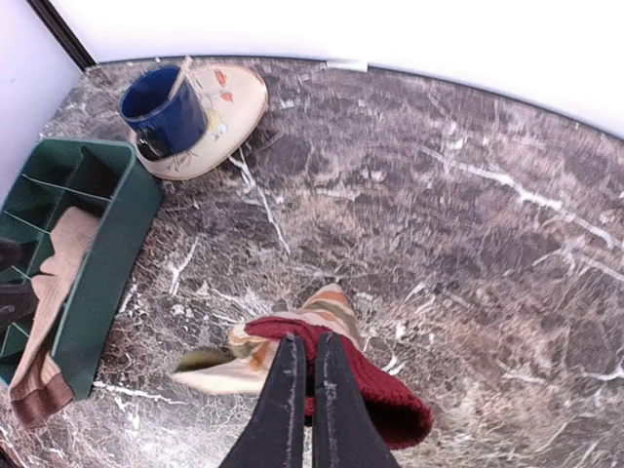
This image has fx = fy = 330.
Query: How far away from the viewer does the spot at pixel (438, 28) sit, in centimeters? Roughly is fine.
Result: Maybe 34 centimeters.
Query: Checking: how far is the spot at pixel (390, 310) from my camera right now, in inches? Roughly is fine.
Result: It's 12 inches away.
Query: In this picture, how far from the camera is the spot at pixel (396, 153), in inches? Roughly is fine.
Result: Roughly 14 inches.
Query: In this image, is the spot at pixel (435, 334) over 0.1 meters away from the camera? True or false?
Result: true
